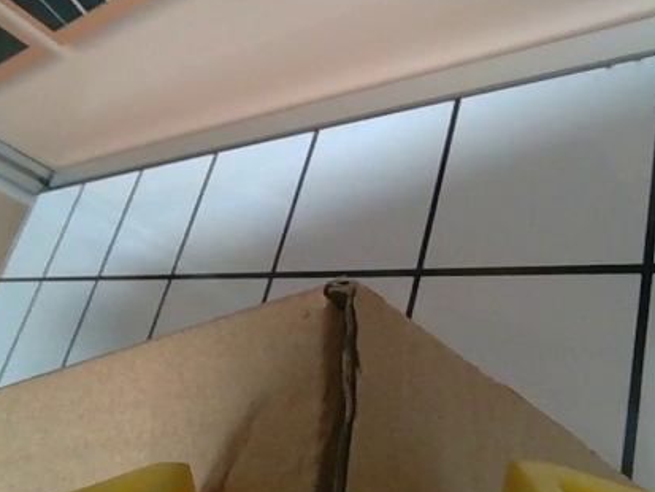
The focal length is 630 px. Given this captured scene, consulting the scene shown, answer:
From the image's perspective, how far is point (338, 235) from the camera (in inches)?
13.31

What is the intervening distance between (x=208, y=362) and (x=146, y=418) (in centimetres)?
1.5

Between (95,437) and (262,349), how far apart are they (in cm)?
3.9

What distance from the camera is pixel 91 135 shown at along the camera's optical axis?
58.6 cm

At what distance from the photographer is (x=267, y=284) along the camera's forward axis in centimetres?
35.8

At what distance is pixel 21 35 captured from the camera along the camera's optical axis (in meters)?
0.47

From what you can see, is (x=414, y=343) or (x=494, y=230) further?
(x=494, y=230)

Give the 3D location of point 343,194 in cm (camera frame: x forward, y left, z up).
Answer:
(35.0, -0.9, 2.8)

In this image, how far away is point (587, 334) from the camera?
22.9cm

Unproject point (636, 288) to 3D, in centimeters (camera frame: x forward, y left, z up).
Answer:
(22.5, -11.2, -1.5)

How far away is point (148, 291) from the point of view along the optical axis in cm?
43.6

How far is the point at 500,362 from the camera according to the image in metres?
0.25

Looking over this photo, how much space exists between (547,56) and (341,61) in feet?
0.42

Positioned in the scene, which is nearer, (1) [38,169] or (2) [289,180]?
(2) [289,180]

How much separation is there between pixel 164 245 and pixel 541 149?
27.5cm

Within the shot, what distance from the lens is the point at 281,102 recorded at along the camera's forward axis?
1.409 ft

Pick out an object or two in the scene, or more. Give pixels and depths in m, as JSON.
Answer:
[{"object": "paper box", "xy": [257, 418], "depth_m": 0.090}]

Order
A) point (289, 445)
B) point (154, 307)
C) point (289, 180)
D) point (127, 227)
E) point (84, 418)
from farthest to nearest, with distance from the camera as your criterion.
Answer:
point (127, 227), point (154, 307), point (289, 180), point (84, 418), point (289, 445)
